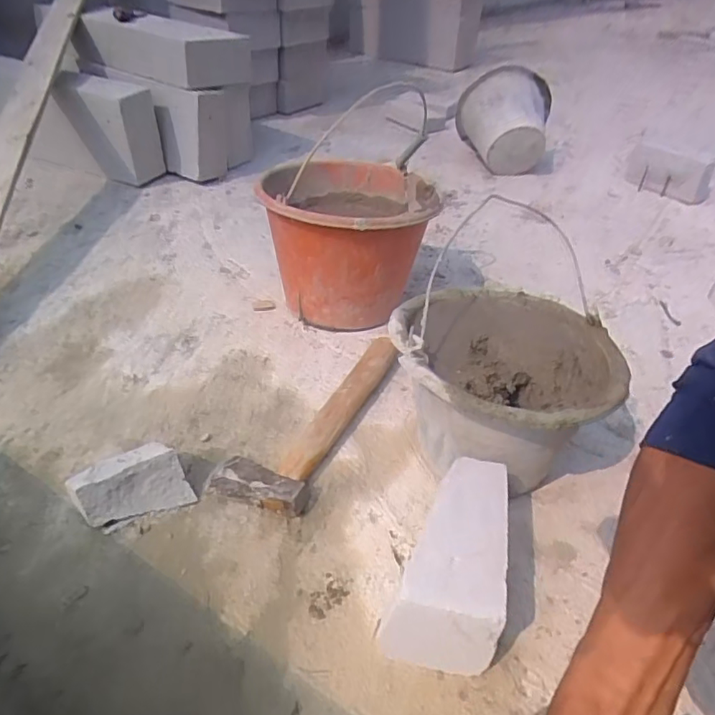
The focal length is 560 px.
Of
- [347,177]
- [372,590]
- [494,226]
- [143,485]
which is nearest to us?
[372,590]

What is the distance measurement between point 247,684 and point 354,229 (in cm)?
53.8

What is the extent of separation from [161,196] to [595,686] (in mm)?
1318

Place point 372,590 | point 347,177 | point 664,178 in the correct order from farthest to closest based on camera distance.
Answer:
point 664,178 > point 347,177 > point 372,590

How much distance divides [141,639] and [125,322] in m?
0.555

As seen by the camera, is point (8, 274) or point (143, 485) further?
point (8, 274)

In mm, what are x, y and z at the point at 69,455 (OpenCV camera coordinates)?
(-347, 118, 672)

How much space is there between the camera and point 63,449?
26.77 inches

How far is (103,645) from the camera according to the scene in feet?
1.599

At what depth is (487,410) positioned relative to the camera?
49.8 cm

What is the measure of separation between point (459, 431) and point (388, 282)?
0.344 m

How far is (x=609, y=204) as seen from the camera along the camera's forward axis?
1.426 meters

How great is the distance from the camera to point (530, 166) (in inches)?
60.13

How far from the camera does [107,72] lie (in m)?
1.508

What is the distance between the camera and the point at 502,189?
4.869 ft

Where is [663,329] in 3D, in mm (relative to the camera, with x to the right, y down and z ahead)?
(525, -49, 957)

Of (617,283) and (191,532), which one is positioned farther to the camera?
(617,283)

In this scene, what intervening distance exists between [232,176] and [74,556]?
1.067 m

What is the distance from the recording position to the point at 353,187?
0.973m

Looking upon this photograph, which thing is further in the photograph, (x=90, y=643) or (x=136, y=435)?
(x=136, y=435)

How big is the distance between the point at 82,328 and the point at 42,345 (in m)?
0.065

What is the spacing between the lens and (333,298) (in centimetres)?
85.3

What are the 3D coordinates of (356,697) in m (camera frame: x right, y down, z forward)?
(-0.001, 0.279, 0.458)
